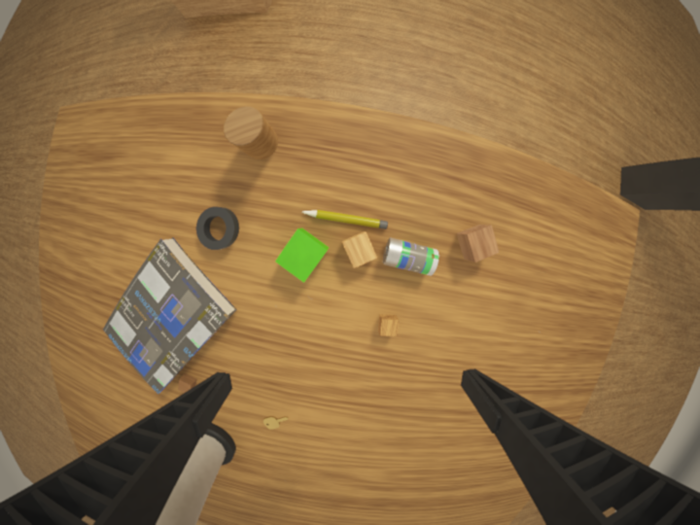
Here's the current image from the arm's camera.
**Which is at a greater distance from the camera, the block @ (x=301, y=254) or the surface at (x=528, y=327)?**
surface at (x=528, y=327)

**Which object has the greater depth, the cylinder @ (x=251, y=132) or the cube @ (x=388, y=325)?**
cube

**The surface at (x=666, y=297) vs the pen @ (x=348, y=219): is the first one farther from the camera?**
Yes

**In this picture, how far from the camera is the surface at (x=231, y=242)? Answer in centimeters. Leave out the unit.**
35.0

